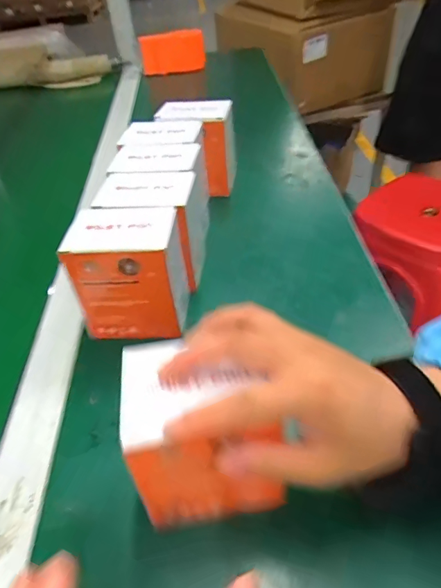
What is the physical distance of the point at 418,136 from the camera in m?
1.225

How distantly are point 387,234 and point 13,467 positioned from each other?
845 millimetres

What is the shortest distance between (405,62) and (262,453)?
1.042m

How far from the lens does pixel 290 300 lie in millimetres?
441

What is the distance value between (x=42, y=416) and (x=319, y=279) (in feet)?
0.948

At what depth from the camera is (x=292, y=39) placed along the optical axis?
3.963 ft

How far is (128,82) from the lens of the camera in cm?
95.2

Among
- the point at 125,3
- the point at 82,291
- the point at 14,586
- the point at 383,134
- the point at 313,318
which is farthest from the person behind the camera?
the point at 383,134

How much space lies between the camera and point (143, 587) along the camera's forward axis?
252 millimetres

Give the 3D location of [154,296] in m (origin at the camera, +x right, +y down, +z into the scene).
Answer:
(-0.056, 0.002, 0.385)

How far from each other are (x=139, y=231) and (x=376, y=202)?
0.778m

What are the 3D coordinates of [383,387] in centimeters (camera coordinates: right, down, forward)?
(8.9, 5.1, 24.4)

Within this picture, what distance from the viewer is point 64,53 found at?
199.3 cm

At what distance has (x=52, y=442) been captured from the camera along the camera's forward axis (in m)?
0.348

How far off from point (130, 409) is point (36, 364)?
0.192 m

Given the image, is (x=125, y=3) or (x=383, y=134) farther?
(x=383, y=134)

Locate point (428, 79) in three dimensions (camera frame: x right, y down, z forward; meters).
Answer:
(0.480, -0.494, 1.033)

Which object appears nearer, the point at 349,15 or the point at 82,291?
the point at 82,291

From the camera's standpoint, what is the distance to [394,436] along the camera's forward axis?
23.0cm

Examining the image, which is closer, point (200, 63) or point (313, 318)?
point (313, 318)

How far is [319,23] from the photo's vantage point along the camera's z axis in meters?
1.153

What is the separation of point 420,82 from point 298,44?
0.374 metres

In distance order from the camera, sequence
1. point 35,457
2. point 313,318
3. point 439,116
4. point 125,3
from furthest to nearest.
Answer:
point 439,116 → point 125,3 → point 313,318 → point 35,457
